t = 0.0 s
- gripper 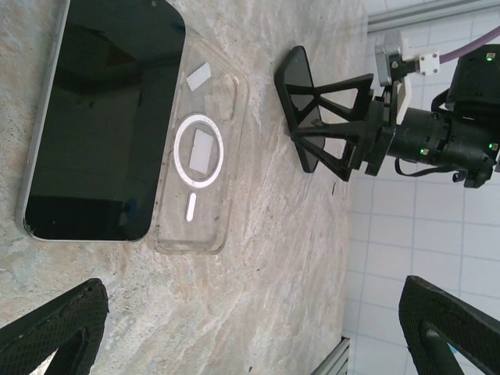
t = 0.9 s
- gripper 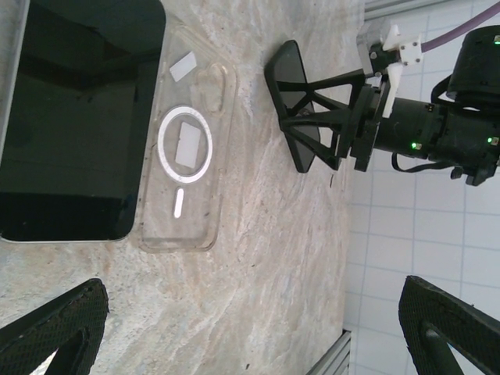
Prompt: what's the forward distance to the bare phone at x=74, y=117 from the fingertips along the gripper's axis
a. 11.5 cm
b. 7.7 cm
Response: b

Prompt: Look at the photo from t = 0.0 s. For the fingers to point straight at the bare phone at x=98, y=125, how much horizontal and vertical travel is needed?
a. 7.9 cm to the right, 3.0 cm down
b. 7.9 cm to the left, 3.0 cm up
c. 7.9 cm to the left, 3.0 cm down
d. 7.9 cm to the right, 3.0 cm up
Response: b

